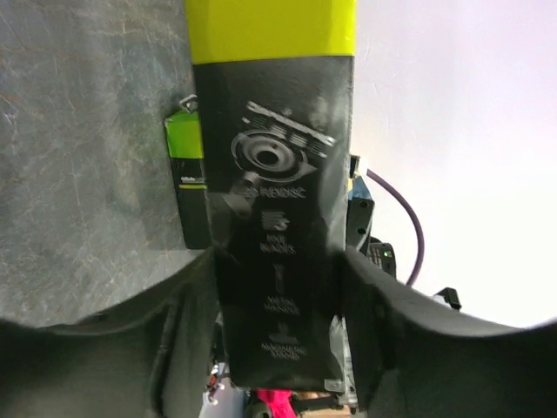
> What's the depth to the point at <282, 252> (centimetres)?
12.5 centimetres
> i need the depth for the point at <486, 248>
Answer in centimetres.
88.3 centimetres
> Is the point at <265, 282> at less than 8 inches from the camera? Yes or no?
yes
